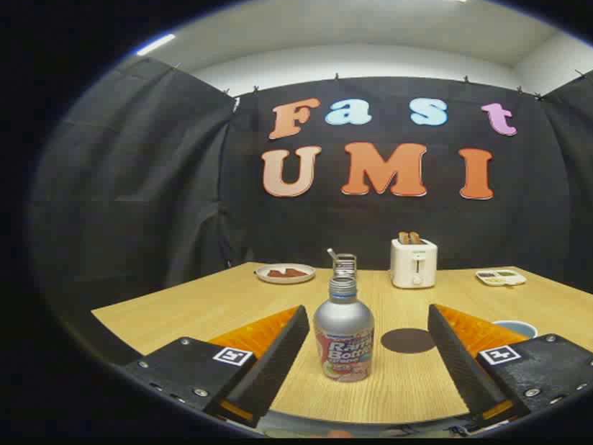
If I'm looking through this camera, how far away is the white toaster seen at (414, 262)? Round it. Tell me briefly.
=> The depth of the white toaster seen at (414, 262) is 22 in.
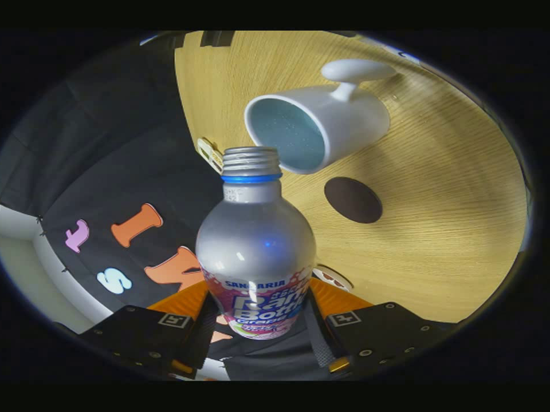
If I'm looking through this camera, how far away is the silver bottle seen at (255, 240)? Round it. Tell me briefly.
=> The depth of the silver bottle seen at (255, 240) is 3 in.
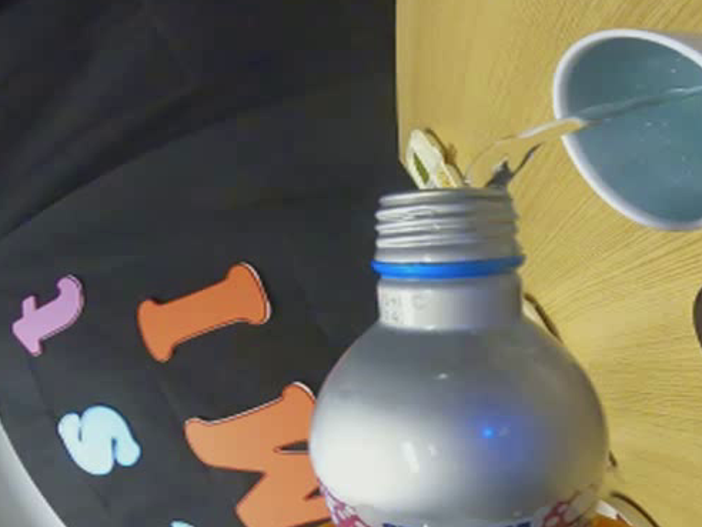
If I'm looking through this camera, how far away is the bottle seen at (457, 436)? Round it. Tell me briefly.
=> The depth of the bottle seen at (457, 436) is 3 in.
